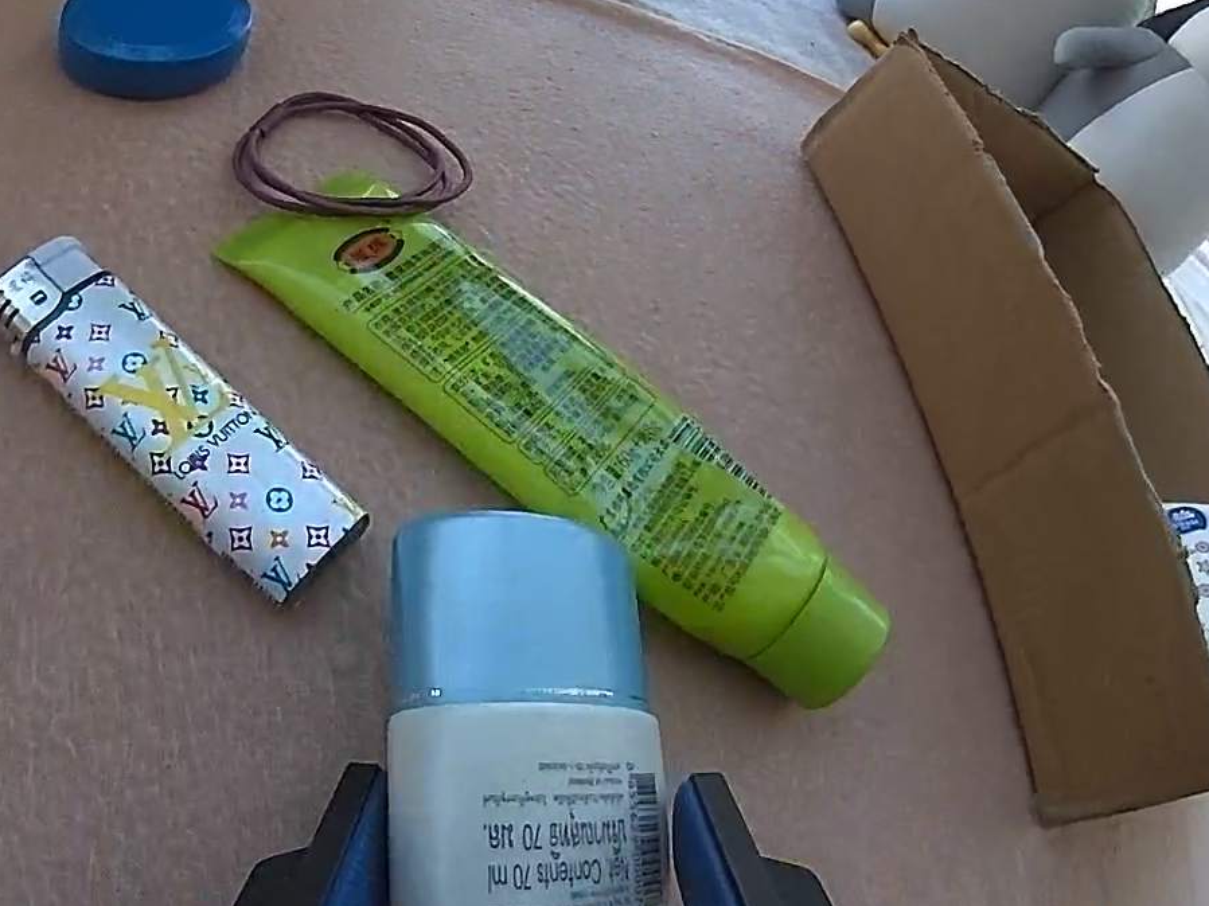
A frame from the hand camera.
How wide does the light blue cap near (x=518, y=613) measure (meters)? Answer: 0.036 m
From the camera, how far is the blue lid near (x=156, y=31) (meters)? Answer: 0.150 m
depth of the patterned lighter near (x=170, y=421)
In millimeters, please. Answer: 122 mm
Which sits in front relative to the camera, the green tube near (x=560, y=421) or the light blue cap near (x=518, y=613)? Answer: the light blue cap
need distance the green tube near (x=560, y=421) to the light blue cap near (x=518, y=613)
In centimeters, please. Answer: 5.5 cm
